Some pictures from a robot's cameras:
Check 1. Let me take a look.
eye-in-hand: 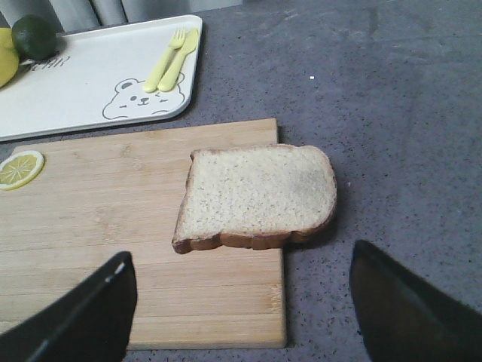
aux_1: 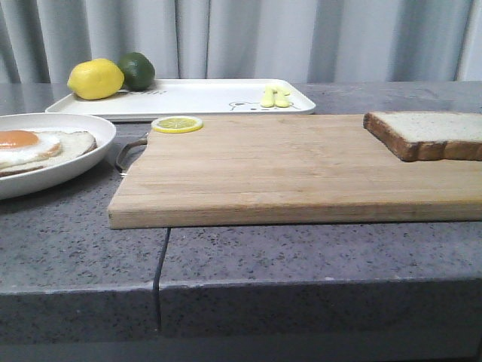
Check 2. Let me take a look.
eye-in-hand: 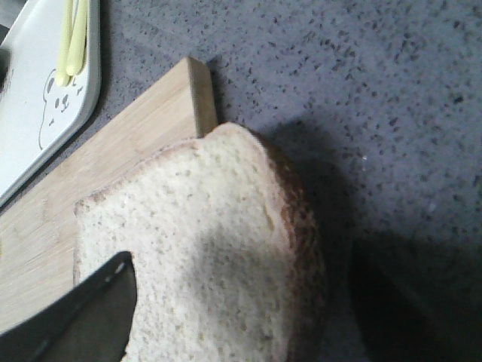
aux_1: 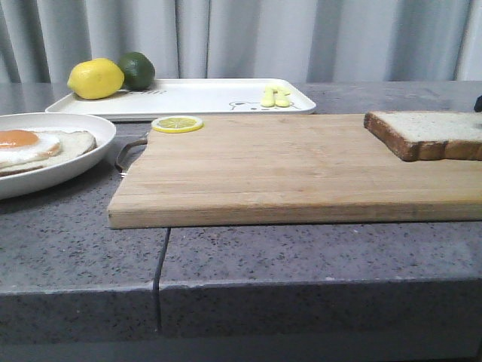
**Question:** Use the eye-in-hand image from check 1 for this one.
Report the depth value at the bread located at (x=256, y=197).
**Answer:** 32.4 centimetres

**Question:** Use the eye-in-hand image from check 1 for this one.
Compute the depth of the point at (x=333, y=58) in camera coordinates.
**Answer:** 49.9 centimetres

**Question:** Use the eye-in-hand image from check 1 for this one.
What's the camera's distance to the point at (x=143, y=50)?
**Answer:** 60.1 centimetres

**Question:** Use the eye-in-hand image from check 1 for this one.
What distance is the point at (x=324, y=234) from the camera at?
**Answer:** 32.5 centimetres

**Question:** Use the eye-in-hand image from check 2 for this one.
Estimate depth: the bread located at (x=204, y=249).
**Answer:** 13.4 centimetres

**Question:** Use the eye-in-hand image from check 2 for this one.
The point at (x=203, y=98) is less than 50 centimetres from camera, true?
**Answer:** yes

